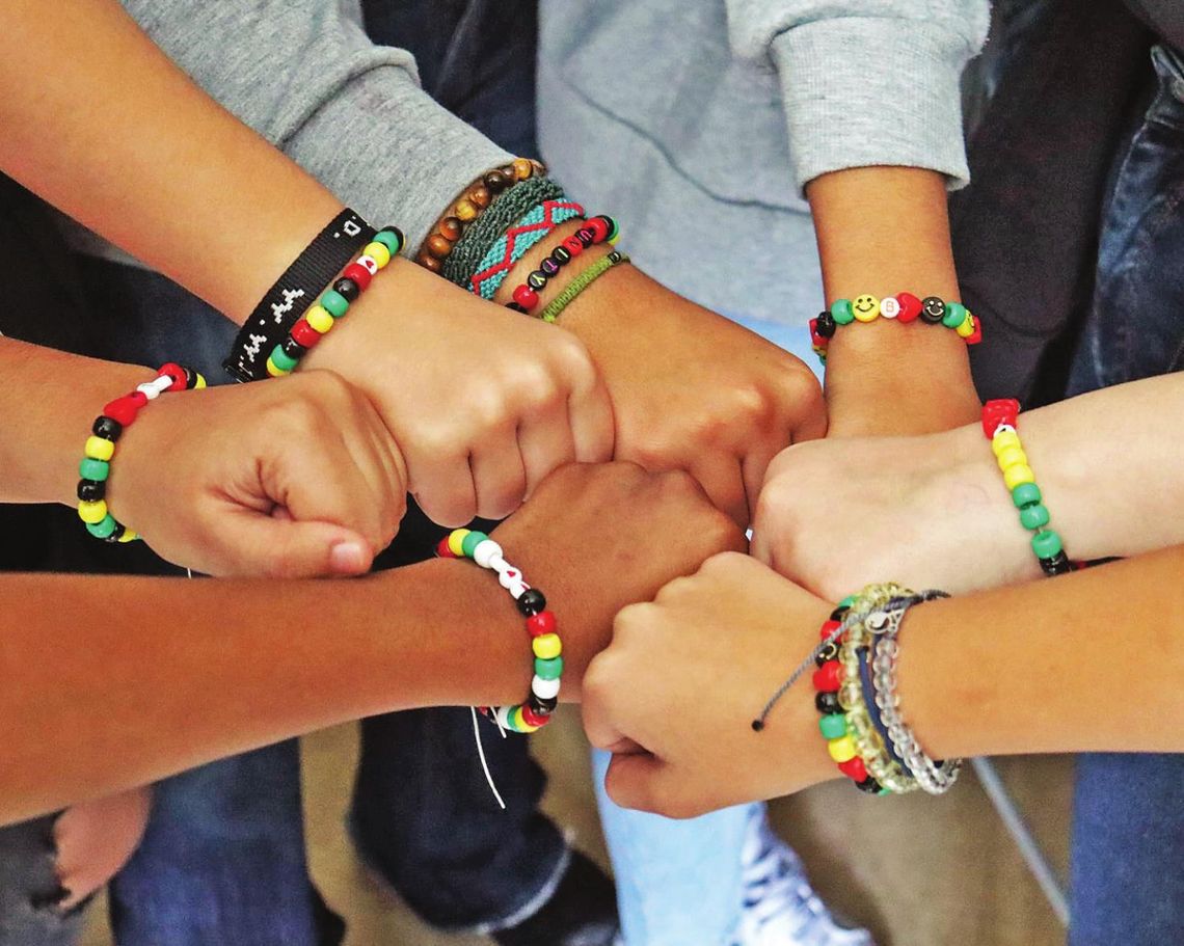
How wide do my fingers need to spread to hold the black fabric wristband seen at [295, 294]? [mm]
13 millimeters
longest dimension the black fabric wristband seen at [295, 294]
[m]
0.062 meters
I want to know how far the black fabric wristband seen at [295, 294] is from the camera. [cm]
49.8 centimeters
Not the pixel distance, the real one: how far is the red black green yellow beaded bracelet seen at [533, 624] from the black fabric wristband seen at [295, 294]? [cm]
12.3 centimeters
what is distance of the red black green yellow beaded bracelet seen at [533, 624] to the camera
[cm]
48.5 centimeters
